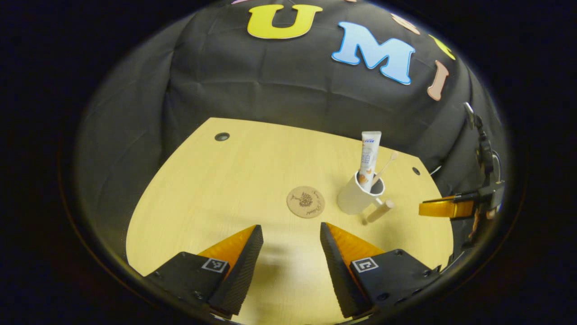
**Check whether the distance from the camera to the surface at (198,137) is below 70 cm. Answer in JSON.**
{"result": true}

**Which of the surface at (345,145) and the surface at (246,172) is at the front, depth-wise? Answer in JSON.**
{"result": "surface at (246,172)"}

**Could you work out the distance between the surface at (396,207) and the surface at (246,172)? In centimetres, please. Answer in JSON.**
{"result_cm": 48.2}

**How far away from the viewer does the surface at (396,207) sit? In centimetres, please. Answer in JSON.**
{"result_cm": 35.2}

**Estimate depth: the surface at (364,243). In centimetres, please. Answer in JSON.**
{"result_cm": 9.2}

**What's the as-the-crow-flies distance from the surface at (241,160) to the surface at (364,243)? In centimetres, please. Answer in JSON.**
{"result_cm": 41.2}

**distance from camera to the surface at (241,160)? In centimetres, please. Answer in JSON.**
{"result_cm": 43.2}

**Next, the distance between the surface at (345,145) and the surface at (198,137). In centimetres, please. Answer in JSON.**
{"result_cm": 61.1}

